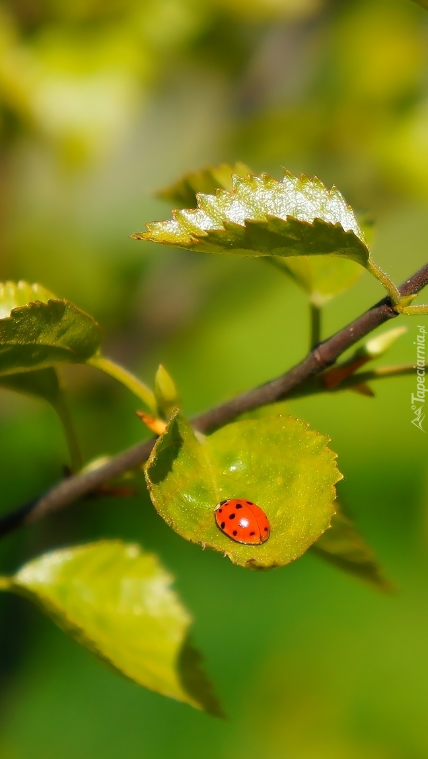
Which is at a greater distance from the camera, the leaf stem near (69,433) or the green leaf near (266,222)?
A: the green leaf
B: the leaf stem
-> B
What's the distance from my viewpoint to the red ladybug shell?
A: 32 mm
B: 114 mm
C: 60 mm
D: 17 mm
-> B
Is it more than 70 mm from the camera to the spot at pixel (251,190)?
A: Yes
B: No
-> A
